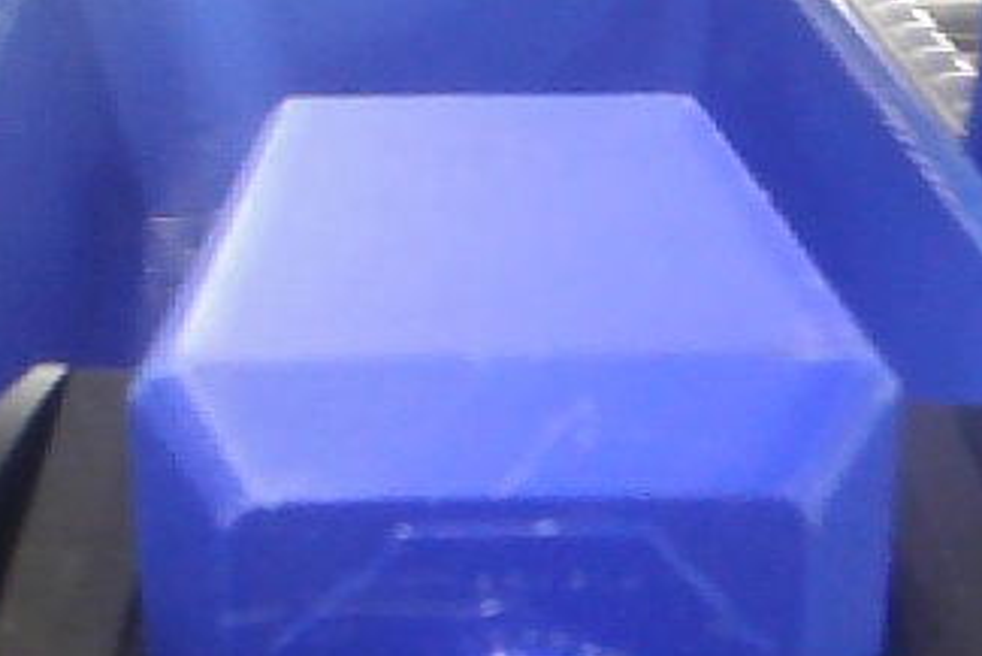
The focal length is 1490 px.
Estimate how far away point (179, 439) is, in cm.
7.8
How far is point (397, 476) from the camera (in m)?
0.075
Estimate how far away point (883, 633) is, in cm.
8.6
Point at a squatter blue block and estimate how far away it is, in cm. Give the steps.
Location: (515, 424)
Edges: (143, 529), (886, 529)
Size in pixels = 886 − 143 = 743 px
Real size ≈ 4.1 cm
Depth = focal length × real size / size in pixels = 1490 × 4.1 / 743 = 8.2 cm
